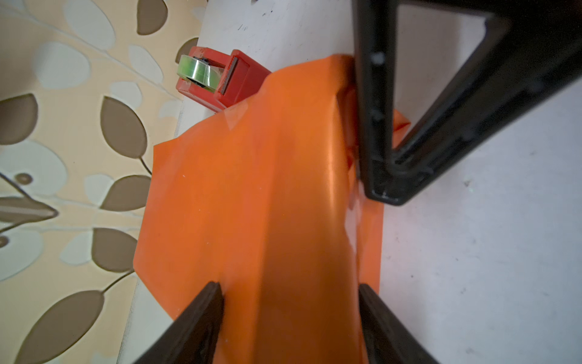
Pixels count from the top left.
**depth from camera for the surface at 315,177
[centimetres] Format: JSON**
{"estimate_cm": 8}

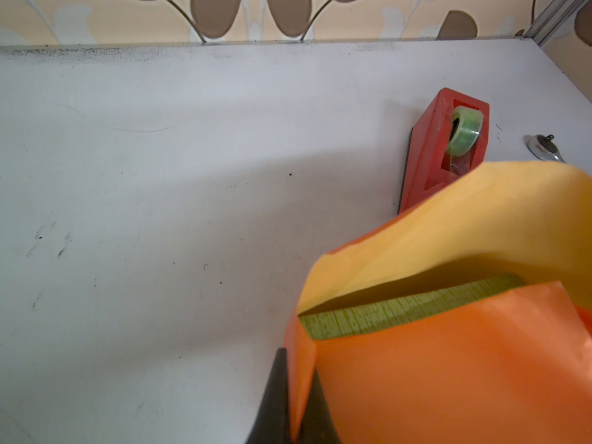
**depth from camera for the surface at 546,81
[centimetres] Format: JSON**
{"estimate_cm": 45}

